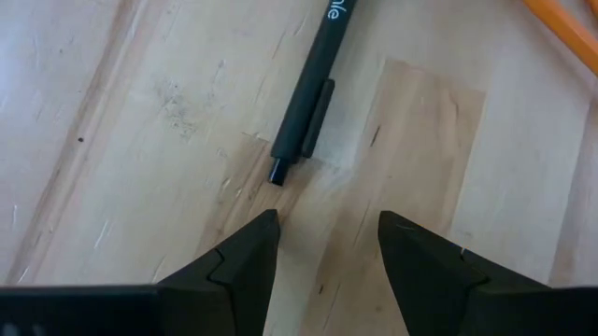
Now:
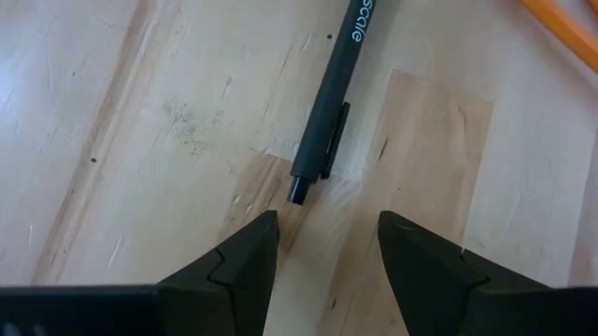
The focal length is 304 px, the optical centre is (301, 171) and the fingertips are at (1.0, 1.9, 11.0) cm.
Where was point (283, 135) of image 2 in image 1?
[274, 120]
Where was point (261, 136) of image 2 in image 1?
[252, 120]
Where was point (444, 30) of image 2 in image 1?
[438, 16]
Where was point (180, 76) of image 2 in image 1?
[171, 56]
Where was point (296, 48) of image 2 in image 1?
[289, 33]
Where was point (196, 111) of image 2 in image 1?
[187, 93]
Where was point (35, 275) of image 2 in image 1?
[19, 256]
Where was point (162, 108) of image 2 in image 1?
[152, 89]
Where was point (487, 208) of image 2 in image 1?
[475, 198]
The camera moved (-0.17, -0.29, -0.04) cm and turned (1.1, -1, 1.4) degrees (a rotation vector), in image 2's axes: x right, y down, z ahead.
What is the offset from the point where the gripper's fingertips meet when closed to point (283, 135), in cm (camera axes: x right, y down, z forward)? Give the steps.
In image 1: (274, 120)
Lens distortion: small
Corrected for the turn = (274, 120) rotated by (-1.1, 1, -1.4) degrees = (278, 127)
Disparity in y = 127 - 135 = -8 px, too small to triangulate
Depth by eye ≈ 11.4 cm
Right of the camera = (x - centre x) × depth / focal length = (283 - 301) × 11.4 / 304 = -0.7 cm
Down from the camera = (y - centre y) × depth / focal length = (135 - 171) × 11.4 / 304 = -1.4 cm
From the fingertips = (right, down, depth) - fingertips = (-0.7, -1.4, 11.4) - (1.0, 1.9, 11.0) = (-1.7, -3.3, 0.4) cm
Is that point where the fingertips would close? no
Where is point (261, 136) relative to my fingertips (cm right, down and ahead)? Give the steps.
In image 1: (252, 120)
Lens distortion: small
Corrected for the turn = (252, 120) rotated by (-1.1, 1, -1.4) degrees = (256, 127)
Disparity in y = 127 - 136 = -9 px, too small to triangulate
Depth by eye ≈ 11.3 cm
Right of the camera = (x - centre x) × depth / focal length = (261 - 301) × 11.3 / 304 = -1.5 cm
Down from the camera = (y - centre y) × depth / focal length = (136 - 171) × 11.3 / 304 = -1.3 cm
From the fingertips = (right, down, depth) - fingertips = (-1.5, -1.3, 11.3) - (1.0, 1.9, 11.0) = (-2.5, -3.2, 0.3) cm
Is that point where the fingertips would close? no
